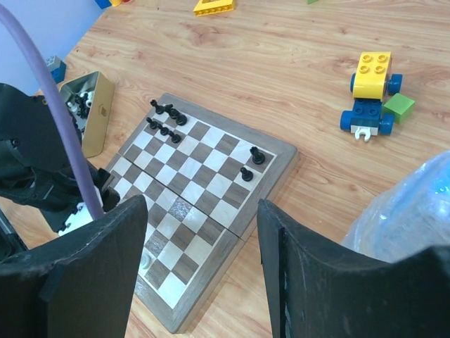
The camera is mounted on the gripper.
- what sideways move puts the gripper in line with the board at (183, 172), in centimeters? A rough figure will do. Positive means right.
= -4
- Would a 8.6 cm advance of the TCP along its approach vector fall short of the board at (183, 172)? (Y/N)
= Y
